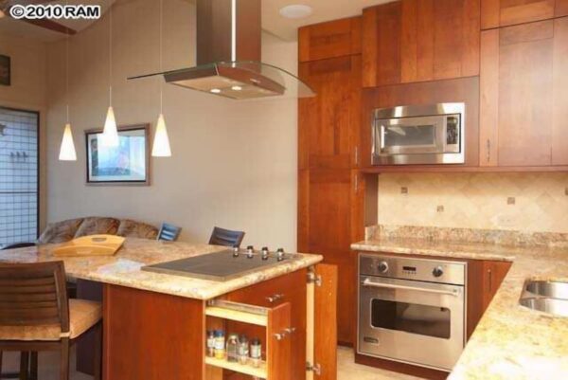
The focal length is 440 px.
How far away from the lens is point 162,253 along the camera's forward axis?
8.89ft

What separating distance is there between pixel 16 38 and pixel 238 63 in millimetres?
5501

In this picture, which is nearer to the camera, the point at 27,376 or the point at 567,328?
the point at 567,328

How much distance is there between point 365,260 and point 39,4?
4.38 metres

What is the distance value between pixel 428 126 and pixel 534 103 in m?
0.67

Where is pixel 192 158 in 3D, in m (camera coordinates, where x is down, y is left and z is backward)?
(-0.36, 1.04, -5.00)

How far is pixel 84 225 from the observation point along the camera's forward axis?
5609mm

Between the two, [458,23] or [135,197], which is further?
[135,197]

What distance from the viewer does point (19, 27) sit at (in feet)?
18.8

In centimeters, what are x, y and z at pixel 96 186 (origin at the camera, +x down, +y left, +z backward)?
(-5, 255, -595)

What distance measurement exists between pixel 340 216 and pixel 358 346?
3.27 ft

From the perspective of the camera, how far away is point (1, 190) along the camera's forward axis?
5801 millimetres

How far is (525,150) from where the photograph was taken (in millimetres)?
2875

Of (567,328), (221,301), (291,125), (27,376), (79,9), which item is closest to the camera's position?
(567,328)

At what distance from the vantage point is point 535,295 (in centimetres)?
197

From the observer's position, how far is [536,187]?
3215 mm

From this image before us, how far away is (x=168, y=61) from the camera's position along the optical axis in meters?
5.20

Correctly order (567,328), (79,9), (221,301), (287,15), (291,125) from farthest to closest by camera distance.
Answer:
(79,9) > (291,125) > (287,15) > (221,301) > (567,328)

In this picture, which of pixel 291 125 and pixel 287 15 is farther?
pixel 291 125

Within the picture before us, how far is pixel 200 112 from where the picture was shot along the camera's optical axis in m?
4.95

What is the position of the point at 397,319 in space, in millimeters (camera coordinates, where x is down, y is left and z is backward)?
(922, -805, -3119)

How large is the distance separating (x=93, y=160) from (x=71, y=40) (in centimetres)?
180

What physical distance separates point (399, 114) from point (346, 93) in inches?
20.0
